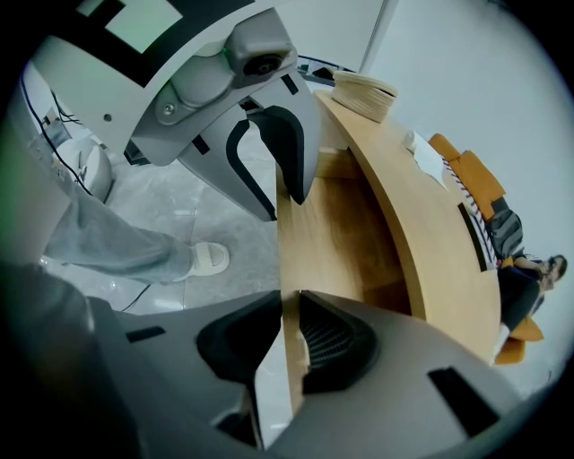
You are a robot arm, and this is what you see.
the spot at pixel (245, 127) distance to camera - 0.074 meters.
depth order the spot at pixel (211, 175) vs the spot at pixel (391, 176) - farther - The spot at pixel (391, 176).
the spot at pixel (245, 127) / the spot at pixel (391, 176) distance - 0.179 meters.
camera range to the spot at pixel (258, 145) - 0.857 meters.
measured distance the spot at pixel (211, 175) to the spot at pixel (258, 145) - 0.963 meters.
